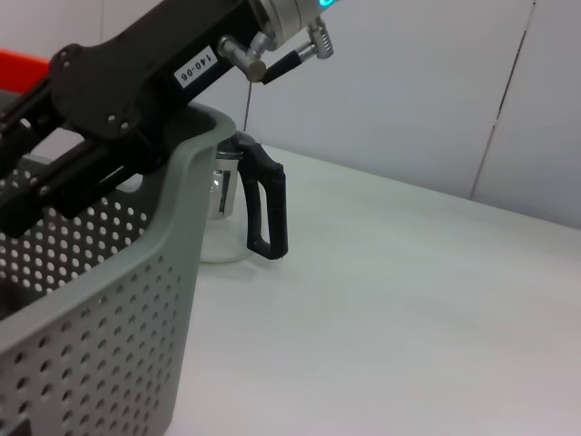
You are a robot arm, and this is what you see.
Give me the range from the camera to pixel (389, 331). Round it.
=> 48cm
Report the point-to-point distance between pixel (87, 214) and pixel (389, 331). Round it.
=> 27cm
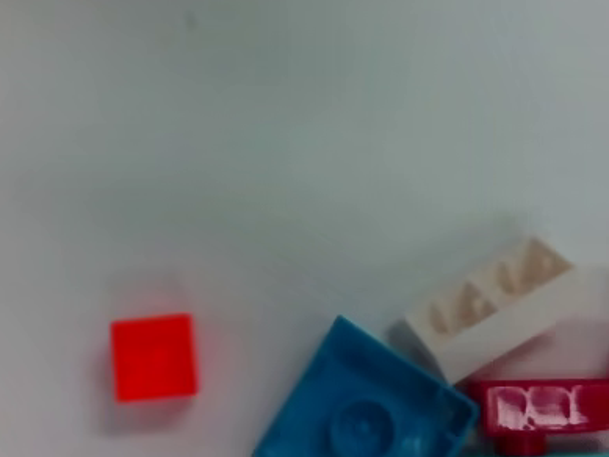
Give me the range from the camera to pixel (434, 144). Round it.
=> 20cm
Report the point-to-point distance between pixel (415, 212) and pixel (404, 111). Round it.
=> 2cm
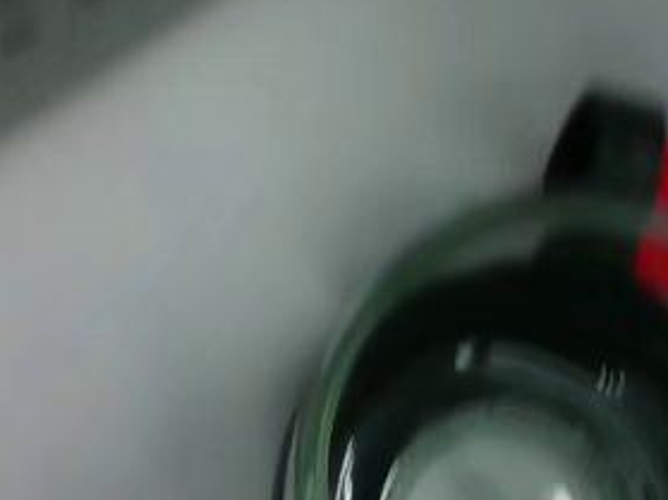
Give me the range from the camera to pixel (63, 53). Round it.
=> 20cm
Report the point-to-point distance between pixel (460, 151) and pixel (307, 29). Round it.
=> 3cm
